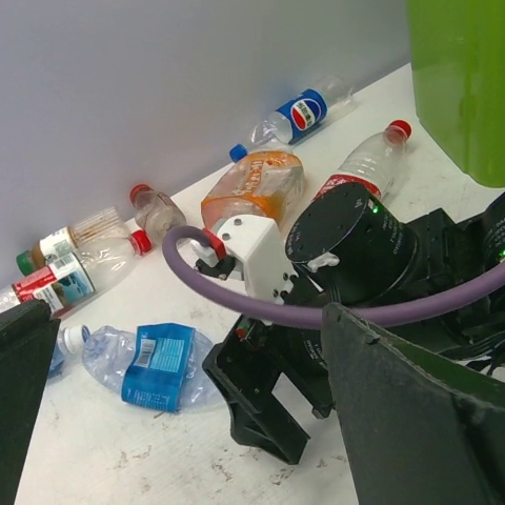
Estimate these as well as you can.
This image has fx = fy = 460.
**Question:** To get the white cap located at <74, 334> sliding toward the crushed blue-label bottle located at <155, 374>, which side of it do I hit, left or right, camera view?
**Answer:** left

**Question:** With pixel columns counted from the left edge, is the centre column minus the white cap located at <74, 334>'s column negative or positive?
**Answer:** positive

**Question:** If the crushed blue-label bottle located at <155, 374> slid straight away from the gripper, which way would it move across this image, left or right?
**Answer:** left

